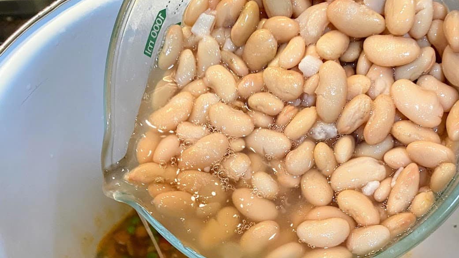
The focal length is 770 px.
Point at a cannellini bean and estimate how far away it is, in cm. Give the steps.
Location: (330, 92)
Endpoints: (326, 122), (335, 61)
Size in pixels = sqrt((335 - 326)**2 + (122 - 61)**2) = 62 px
Actual size ~ 1.8 cm
Depth = focal length * actual size / size in pixels = 770 * 1.8 / 62 = 22.4 cm
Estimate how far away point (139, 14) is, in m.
0.25
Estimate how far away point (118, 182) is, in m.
0.24
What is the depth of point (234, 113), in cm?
23.5
